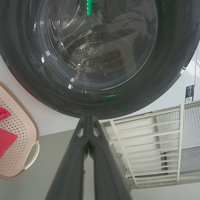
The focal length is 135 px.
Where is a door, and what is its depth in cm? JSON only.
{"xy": [177, 69], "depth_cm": 33.3}
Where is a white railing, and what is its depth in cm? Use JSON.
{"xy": [149, 144], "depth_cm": 180.4}
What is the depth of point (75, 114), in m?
0.46
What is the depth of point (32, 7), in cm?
31.8
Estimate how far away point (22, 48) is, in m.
0.36
